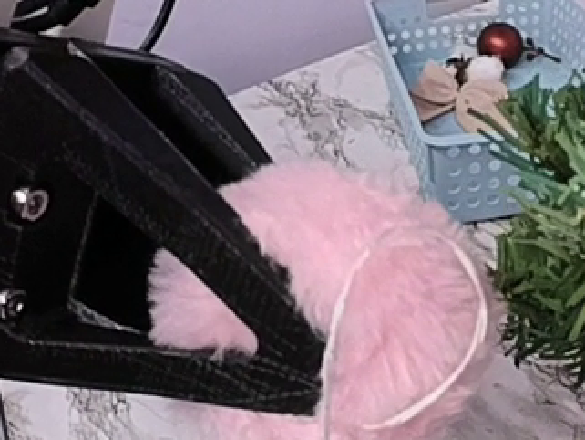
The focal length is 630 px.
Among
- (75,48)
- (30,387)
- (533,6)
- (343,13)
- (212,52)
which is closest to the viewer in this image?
(75,48)

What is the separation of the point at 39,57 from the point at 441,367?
8.4cm

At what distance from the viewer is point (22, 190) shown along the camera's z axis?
10.4 cm

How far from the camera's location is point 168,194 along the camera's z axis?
102mm

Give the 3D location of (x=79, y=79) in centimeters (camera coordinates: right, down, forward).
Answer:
(-3.8, -2.5, 10.4)

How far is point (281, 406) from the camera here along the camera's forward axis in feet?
0.333

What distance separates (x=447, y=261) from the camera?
0.311ft

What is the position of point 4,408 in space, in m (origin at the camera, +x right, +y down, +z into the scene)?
(-0.196, 0.128, 0.385)

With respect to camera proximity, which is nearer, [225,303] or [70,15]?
[225,303]

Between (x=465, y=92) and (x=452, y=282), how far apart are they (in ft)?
1.676

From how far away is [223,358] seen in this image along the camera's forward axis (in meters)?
0.105

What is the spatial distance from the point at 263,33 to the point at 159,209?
0.645 metres

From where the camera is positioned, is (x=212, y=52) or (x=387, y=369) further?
(x=212, y=52)

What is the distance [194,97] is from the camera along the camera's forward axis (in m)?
0.137

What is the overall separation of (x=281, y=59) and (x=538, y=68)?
30.2cm

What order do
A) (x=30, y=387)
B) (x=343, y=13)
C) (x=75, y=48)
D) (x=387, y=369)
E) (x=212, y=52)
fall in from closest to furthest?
(x=387, y=369) → (x=75, y=48) → (x=30, y=387) → (x=212, y=52) → (x=343, y=13)

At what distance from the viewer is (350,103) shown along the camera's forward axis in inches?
24.52

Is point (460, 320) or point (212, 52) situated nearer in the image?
point (460, 320)

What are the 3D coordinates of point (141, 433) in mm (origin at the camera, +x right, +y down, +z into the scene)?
(-91, 129, 359)

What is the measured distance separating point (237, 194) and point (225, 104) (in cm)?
4.4

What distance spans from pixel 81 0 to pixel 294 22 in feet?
2.048

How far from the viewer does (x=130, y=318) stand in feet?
0.441

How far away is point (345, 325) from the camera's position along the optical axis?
93mm
